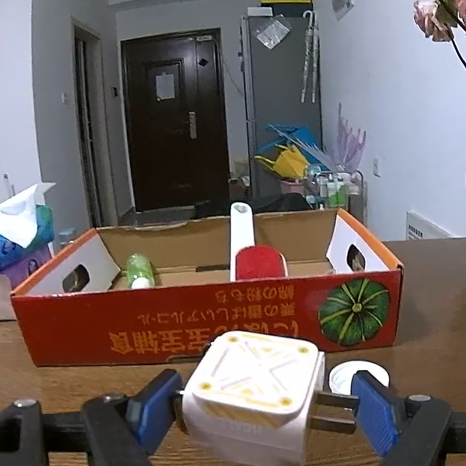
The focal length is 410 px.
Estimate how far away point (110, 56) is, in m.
3.672
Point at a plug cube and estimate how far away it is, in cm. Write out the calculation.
Pixel: (255, 395)
Edges: (186, 384), (311, 410)
Apparent size = √((311 − 186)² + (410 − 384)²) = 128 px
Actual size ≈ 3.8 cm
Depth = focal length × actual size ÷ apparent size = 410 × 3.8 ÷ 128 = 12.2 cm
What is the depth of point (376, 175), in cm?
180.7
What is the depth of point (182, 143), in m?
4.402
